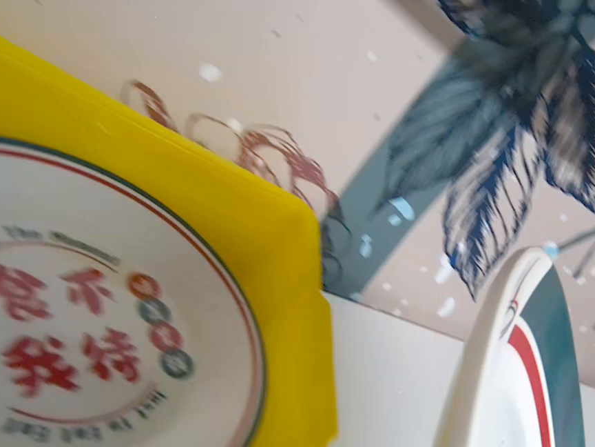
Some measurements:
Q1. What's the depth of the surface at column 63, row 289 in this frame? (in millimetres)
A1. approximately 270mm

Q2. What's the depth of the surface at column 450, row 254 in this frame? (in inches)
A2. approximately 18.4in

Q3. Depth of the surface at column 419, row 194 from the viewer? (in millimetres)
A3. approximately 416mm

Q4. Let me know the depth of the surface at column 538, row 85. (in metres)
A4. approximately 0.350m

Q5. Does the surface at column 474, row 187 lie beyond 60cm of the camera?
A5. no

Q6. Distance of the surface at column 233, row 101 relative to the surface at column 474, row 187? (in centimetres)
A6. approximately 21.8cm

